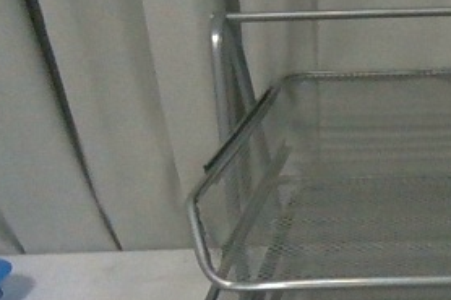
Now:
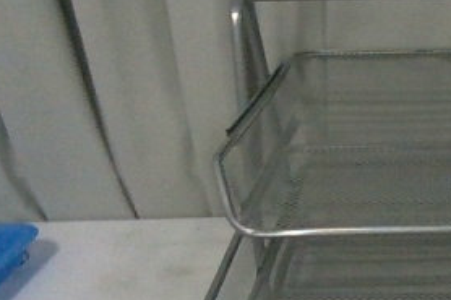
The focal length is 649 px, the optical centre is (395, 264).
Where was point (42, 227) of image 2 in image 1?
[18, 262]
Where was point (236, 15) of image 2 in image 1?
[216, 38]
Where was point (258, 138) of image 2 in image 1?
[243, 169]
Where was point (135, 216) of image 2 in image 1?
[117, 248]
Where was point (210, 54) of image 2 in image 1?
[193, 77]
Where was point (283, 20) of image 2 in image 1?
[271, 39]
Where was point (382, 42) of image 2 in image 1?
[377, 63]
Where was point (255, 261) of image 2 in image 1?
out of view
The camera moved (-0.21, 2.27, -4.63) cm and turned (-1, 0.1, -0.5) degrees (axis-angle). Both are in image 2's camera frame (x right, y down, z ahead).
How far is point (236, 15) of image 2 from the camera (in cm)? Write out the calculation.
Same point in image 1: (216, 38)
Lens distortion: small
Without the rotation = (216, 38) rotated by (1, -0.1, 0.5) degrees = (216, 24)
Parallax in x = 216 − 236 = -20 px
Pixels from centre = 216 − 395 = -179 px
Depth = (focal length × move right − pixels from centre × move ahead) ÷ parallax = (649 × (-0.21) − (-179) × (-4.63)) ÷ (-20) = (-136.29 − 828.77) ÷ (-20) = -965.06 ÷ (-20) = 48.3 cm
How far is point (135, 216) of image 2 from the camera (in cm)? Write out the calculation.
Same point in image 1: (117, 248)
Lens distortion: small
Without the rotation = (117, 248) rotated by (1, -0.1, 0.5) degrees = (116, 234)
Parallax in x = 116 − 135 = -19 px
Pixels from centre = 116 − 395 = -279 px
Depth = (focal length × move right − pixels from centre × move ahead) ÷ parallax = (649 × (-0.21) − (-279) × (-4.63)) ÷ (-19) = (-136.29 − 1291.77) ÷ (-19) = -1428.06 ÷ (-19) = 75.2 cm
